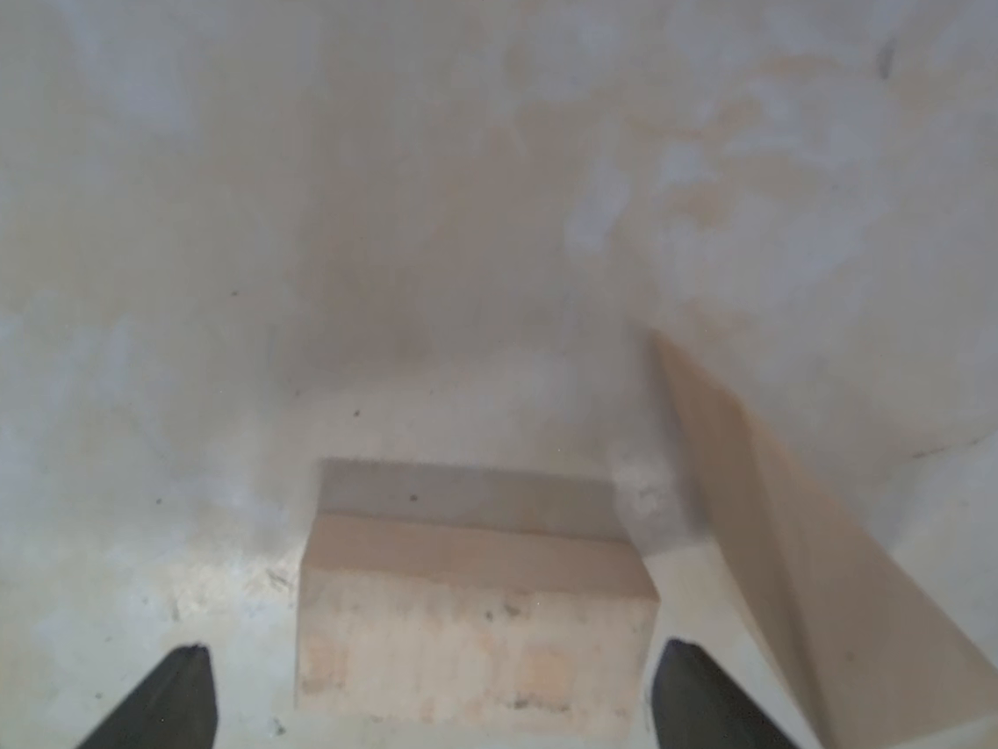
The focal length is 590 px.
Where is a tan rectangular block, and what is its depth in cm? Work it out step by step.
Location: (454, 624)
Endpoints: (298, 610), (649, 644)
Size in pixels = √((649 − 298)² + (644 − 610)²) = 353 px
True size ≈ 5.8 cm
Distance from the camera = focal length × true size / size in pixels = 590 × 5.8 / 353 = 9.7 cm
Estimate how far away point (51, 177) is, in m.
0.093
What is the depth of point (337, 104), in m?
0.090
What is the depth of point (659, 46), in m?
0.087
